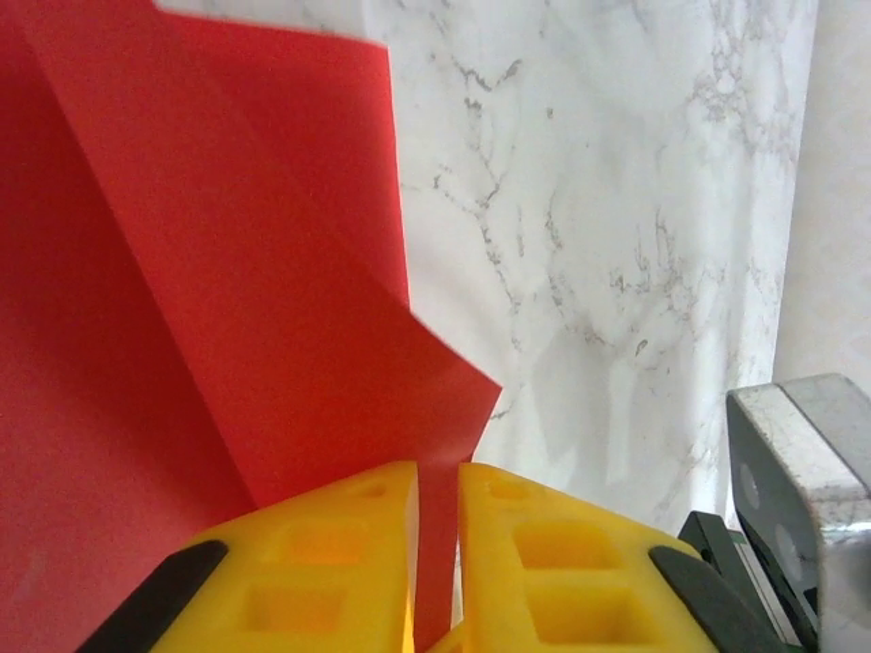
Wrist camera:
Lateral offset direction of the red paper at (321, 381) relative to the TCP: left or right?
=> left
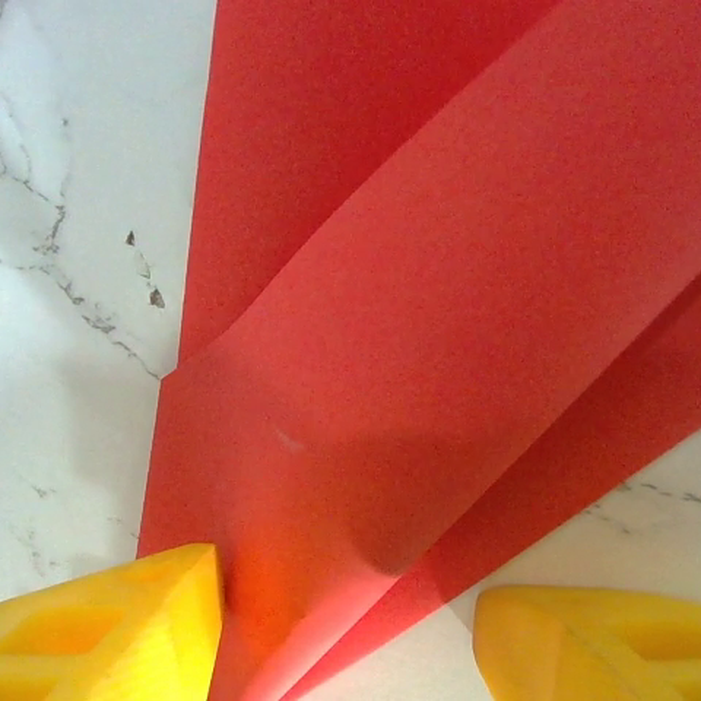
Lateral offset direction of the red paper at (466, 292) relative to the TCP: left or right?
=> right
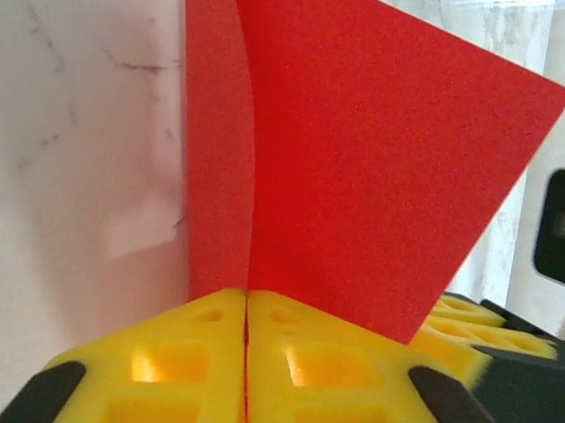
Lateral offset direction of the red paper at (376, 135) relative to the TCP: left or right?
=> right
